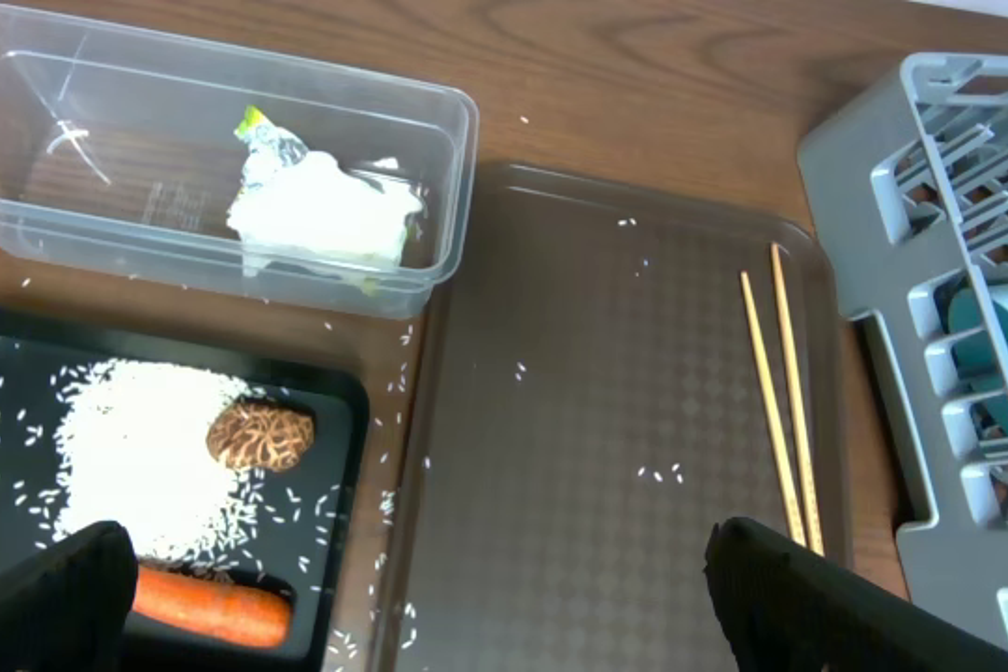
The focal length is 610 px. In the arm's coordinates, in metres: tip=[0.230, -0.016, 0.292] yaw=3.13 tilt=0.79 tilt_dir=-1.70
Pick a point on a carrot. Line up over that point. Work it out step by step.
Carrot: pixel (239, 615)
Going straight down, the gripper lands at: (363, 546)
Offset right in the image ~ -0.068 m
Offset up in the image ~ -0.038 m
Image right, in the arm's axes = (cos(yaw), sin(yaw)) = (cos(3.13), sin(3.13)) = (-1.000, 0.012)
Image up, in the arm's axes = (-sin(yaw), cos(yaw)) = (-0.012, -1.000)
Move = offset right * image right + offset up * image up = -0.068 * (-1.000, 0.012) + (-0.038) * (-0.012, -1.000) = (0.068, 0.037) m
Target = tip + move = (0.230, -0.016) + (0.068, 0.037) = (0.298, 0.021) m
Length of the move = sqrt(0.068**2 + 0.037**2) = 0.077 m
Lined up before moving (within 0.02 m)? 0.077 >= 0.02, so no
